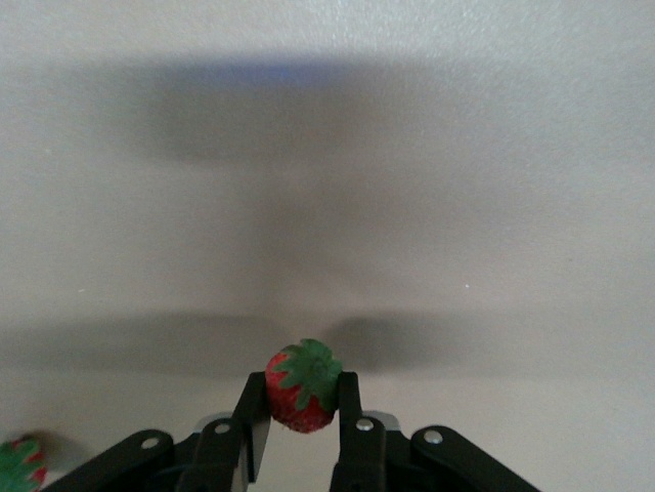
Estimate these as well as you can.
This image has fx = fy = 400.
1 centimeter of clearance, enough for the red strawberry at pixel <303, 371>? no
